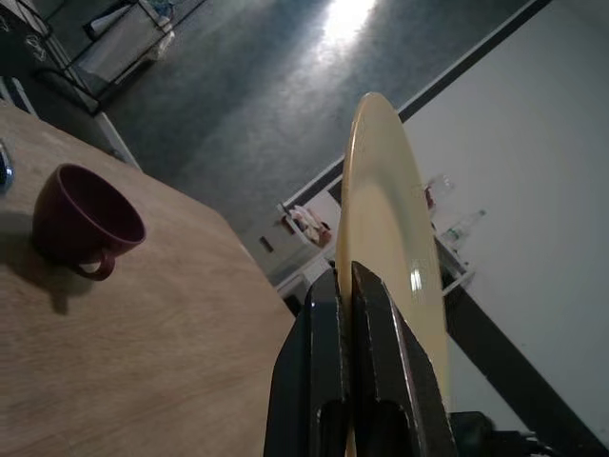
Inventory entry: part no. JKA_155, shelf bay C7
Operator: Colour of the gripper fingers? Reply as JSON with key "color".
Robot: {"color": "black"}
Operator: Report the depth value at the spot at (143, 370). Roughly is fine. Spell it out.
Robot: fourteen inches
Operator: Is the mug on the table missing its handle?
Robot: No, it has a handle.
Operator: which one is more distant the dark red cup at (84, 221) or the spot at (223, 284)
Robot: the spot at (223, 284)
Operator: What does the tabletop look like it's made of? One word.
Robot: Wood
Operator: Can you tell if the plate at (385, 248) is more than 3.2 inches away from the camera?
Robot: yes
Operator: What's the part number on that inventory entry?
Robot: The part number is JKA_155.
